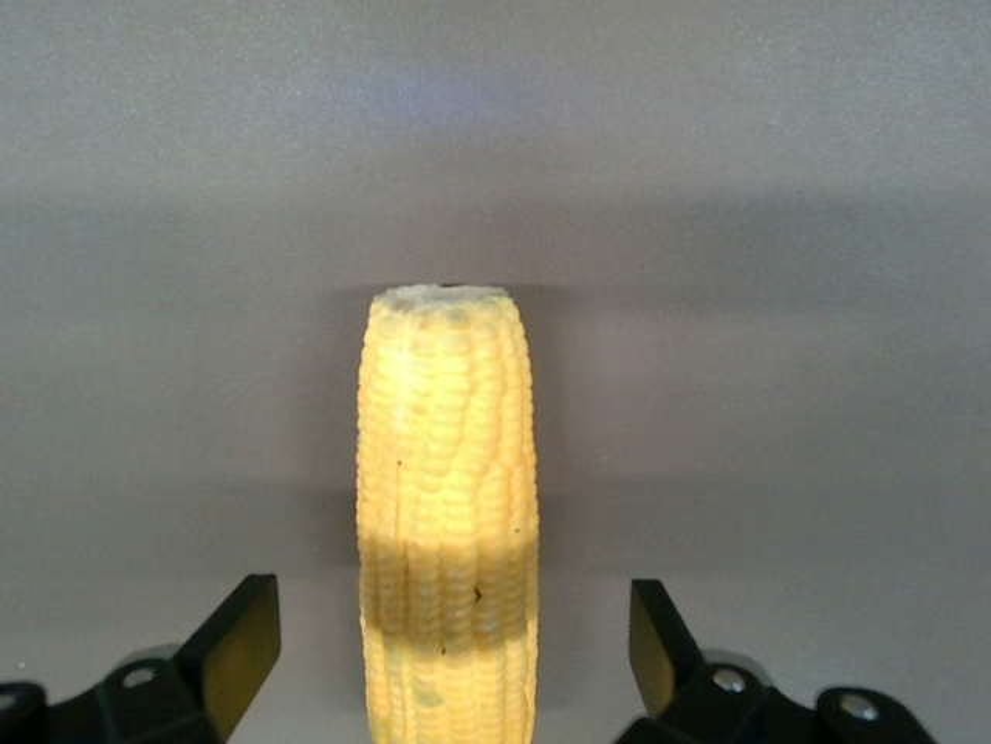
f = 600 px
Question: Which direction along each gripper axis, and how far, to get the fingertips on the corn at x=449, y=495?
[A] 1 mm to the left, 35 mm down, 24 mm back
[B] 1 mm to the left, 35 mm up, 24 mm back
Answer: B

